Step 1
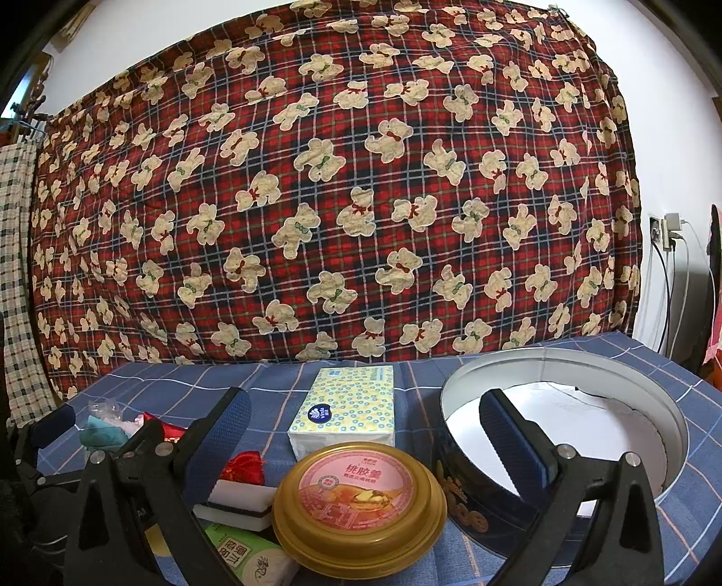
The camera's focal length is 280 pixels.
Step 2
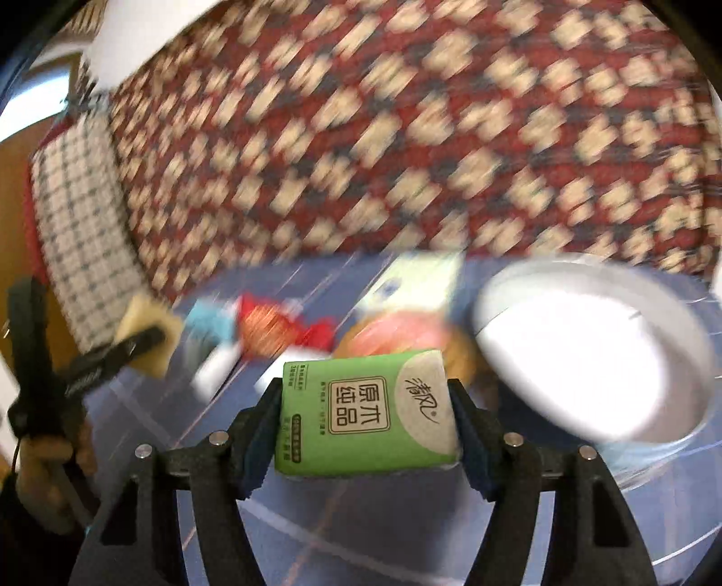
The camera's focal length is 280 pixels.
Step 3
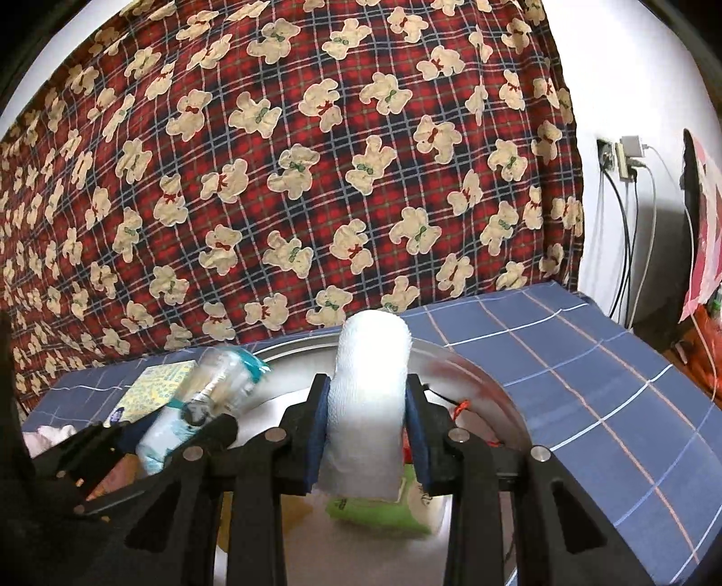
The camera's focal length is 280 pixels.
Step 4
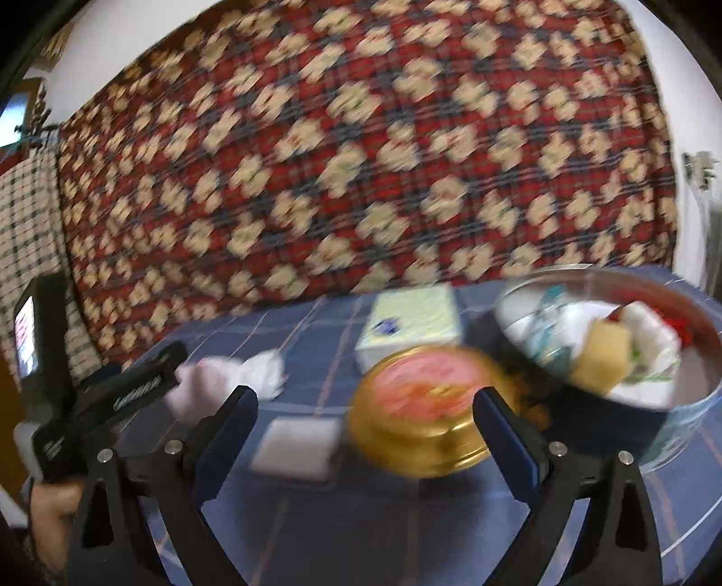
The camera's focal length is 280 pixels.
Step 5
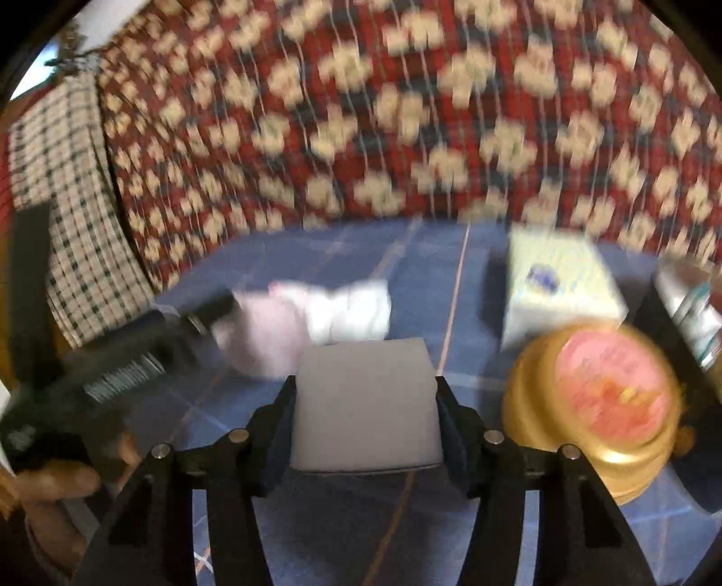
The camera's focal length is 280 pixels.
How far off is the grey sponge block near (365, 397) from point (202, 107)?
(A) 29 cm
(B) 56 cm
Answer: B
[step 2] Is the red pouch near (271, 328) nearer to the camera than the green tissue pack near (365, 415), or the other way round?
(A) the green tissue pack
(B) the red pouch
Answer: A
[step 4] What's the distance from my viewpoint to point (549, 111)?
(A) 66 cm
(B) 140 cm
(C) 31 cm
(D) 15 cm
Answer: C
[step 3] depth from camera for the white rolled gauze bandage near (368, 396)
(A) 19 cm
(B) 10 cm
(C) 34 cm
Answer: B
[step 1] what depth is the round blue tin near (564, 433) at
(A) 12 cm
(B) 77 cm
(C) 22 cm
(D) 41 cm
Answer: C
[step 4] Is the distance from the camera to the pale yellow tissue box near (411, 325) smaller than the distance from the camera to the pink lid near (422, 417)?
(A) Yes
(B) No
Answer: B
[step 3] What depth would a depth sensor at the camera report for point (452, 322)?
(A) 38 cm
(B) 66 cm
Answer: A
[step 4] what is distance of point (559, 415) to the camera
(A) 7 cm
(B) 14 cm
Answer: B
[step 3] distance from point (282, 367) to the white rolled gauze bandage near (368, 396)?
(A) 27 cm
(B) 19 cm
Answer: B
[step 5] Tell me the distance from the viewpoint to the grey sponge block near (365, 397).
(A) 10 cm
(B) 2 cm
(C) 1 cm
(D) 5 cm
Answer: A
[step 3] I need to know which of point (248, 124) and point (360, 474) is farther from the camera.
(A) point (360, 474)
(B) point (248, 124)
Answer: B
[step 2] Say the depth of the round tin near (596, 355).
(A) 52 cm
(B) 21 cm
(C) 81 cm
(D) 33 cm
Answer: B
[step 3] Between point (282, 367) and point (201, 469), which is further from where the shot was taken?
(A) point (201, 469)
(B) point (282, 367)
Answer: B
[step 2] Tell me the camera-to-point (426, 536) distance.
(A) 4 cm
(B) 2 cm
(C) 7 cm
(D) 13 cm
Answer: D
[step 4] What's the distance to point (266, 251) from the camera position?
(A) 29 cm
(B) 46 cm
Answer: B
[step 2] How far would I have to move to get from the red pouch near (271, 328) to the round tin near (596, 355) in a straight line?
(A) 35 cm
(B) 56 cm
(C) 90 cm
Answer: A
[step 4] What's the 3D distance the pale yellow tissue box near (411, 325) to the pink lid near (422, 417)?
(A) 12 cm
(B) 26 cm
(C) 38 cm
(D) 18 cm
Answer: A
